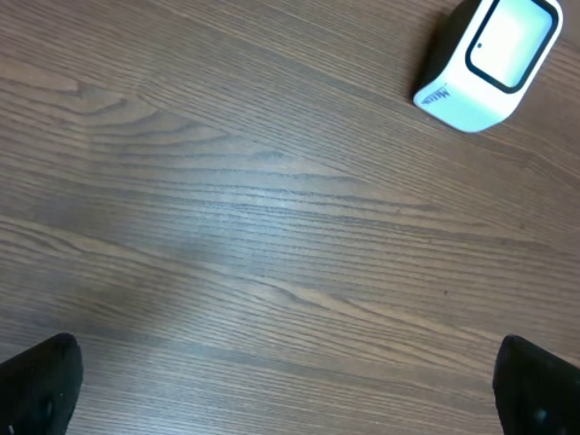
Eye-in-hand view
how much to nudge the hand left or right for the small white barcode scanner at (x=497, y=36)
19.9 centimetres to the right
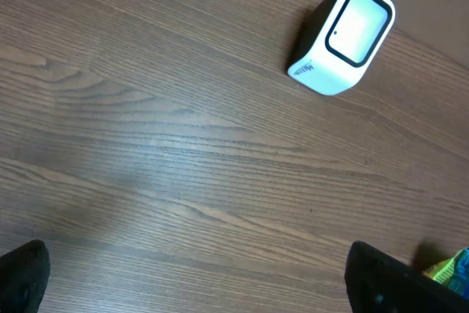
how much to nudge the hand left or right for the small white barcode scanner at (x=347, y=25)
19.8 centimetres to the right
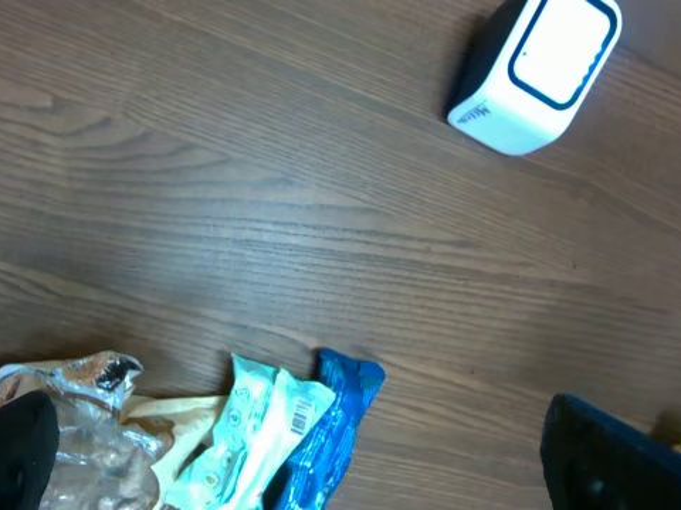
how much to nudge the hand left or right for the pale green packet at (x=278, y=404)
1.0 centimetres to the left
